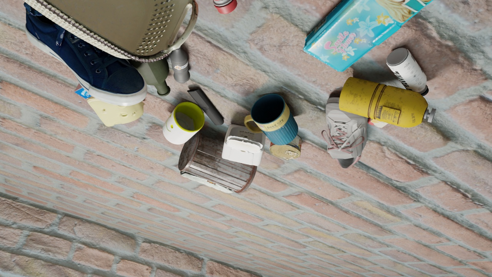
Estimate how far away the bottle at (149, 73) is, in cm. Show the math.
Opposite edges: (128, 61), (167, 61)
Actual size ≈ 8.1 cm
Apparent size = 167 - 128 = 39 px
Focal length ≈ 350 px
Distance = focal length * actual size / apparent size = 350 * 8.1 / 39 = 72.7 cm
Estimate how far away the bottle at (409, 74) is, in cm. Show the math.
Opposite edges: (392, 50), (425, 94)
Actual size ≈ 10.1 cm
Apparent size = sqrt((425 - 392)^2 + (94 - 50)^2) = 55 px
Distance = focal length * actual size / apparent size = 350 * 10.1 / 55 = 64.3 cm
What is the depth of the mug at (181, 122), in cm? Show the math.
Opposite edges: (166, 139), (199, 106)
Actual size ≈ 12.2 cm
Apparent size = sqrt((199 - 166)^2 + (139 - 106)^2) = 47 px
Distance = focal length * actual size / apparent size = 350 * 12.2 / 47 = 90.9 cm
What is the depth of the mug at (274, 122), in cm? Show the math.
Opposite edges: (252, 105), (297, 134)
Actual size ≈ 12.6 cm
Apparent size = sqrt((297 - 252)^2 + (134 - 105)^2) = 54 px
Distance = focal length * actual size / apparent size = 350 * 12.6 / 54 = 81.7 cm
